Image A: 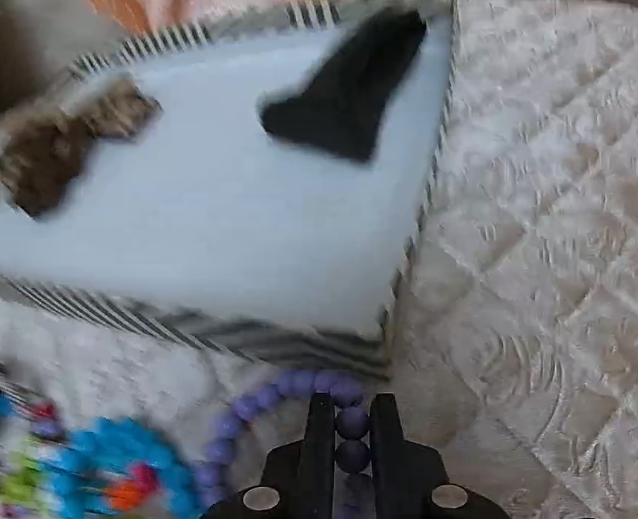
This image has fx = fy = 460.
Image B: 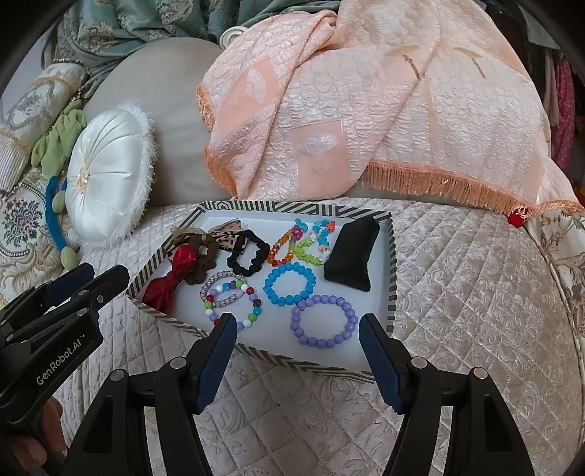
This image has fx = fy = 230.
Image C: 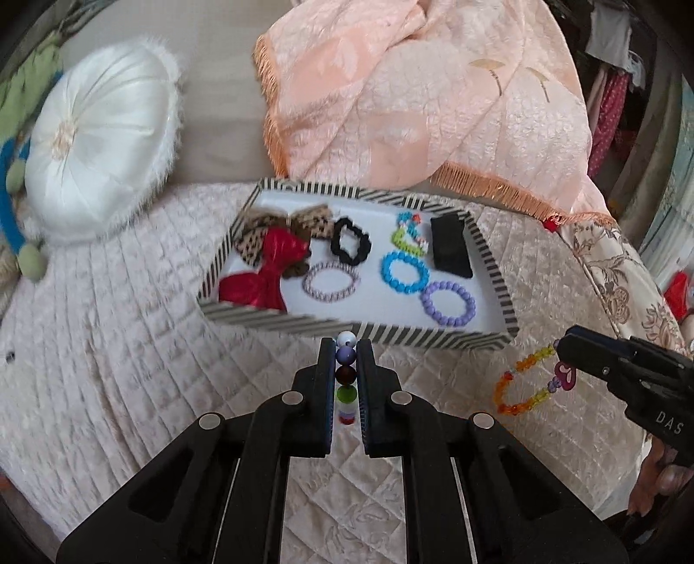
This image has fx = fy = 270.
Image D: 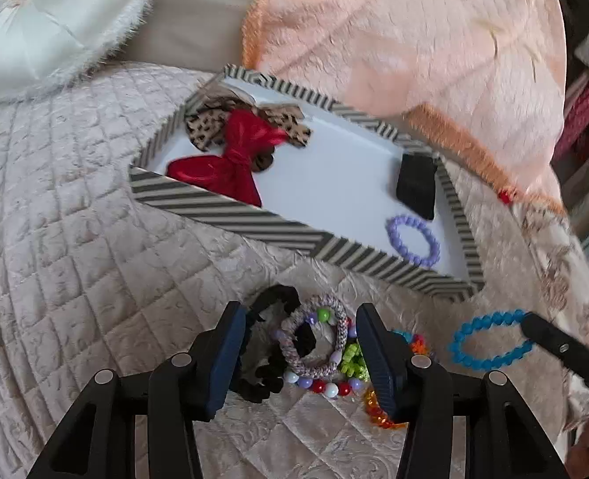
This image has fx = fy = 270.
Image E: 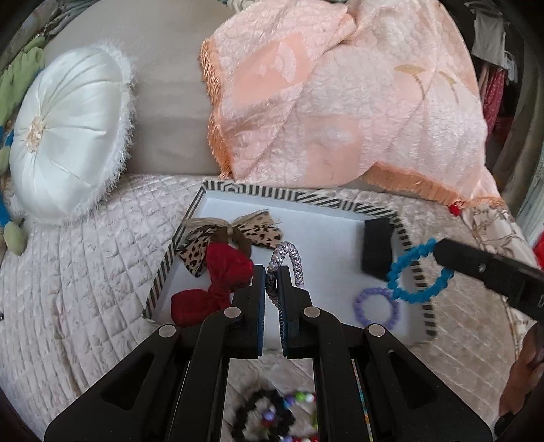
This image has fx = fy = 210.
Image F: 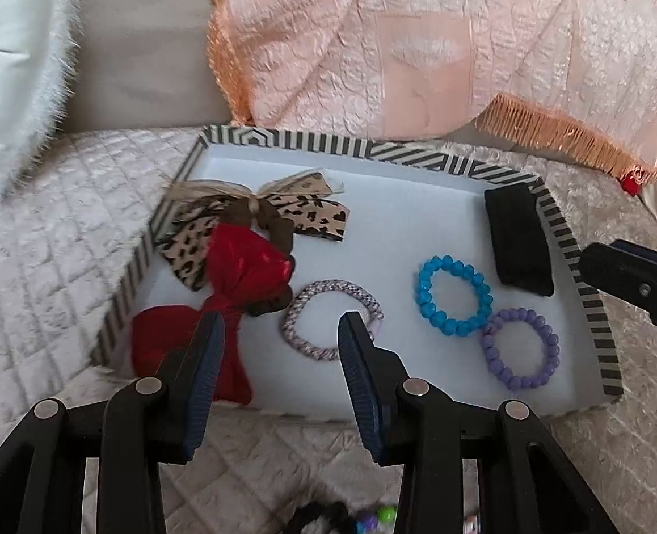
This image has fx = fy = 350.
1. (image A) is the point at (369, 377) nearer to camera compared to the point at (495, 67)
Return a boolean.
True
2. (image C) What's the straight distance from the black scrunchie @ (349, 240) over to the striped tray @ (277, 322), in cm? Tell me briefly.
Around 15.8 cm.
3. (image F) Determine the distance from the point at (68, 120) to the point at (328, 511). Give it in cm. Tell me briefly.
50.5 cm
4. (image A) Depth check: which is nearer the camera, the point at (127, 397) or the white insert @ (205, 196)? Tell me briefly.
Going with the point at (127, 397).
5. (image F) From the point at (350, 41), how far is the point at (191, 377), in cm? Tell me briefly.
About 34.4 cm apart.
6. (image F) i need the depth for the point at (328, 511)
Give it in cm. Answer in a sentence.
I'd say 13.7 cm.
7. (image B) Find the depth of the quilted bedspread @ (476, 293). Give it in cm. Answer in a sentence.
The quilted bedspread @ (476, 293) sits about 21.9 cm away.
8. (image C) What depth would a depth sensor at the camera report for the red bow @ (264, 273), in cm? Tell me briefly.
Around 25.6 cm.
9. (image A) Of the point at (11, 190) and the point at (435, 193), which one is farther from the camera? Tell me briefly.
The point at (11, 190), I'd say.
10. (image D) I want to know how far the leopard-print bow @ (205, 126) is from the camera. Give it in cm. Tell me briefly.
Looks like 24.1 cm.
